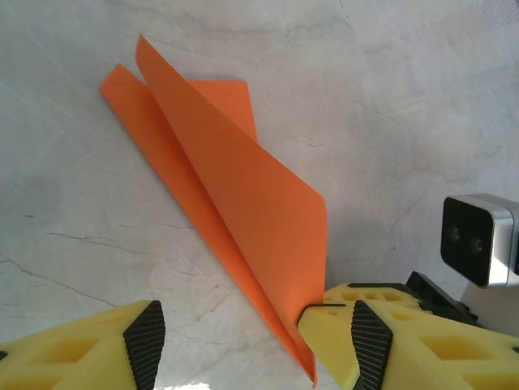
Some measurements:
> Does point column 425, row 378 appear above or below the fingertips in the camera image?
In the camera image, point column 425, row 378 is below the fingertips.
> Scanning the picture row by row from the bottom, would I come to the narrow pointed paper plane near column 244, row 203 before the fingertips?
No.
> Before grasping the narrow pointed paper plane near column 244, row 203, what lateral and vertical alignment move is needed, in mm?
6 mm to the left and 2 mm up.
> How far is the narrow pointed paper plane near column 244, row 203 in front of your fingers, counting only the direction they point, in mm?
Still 67 mm.
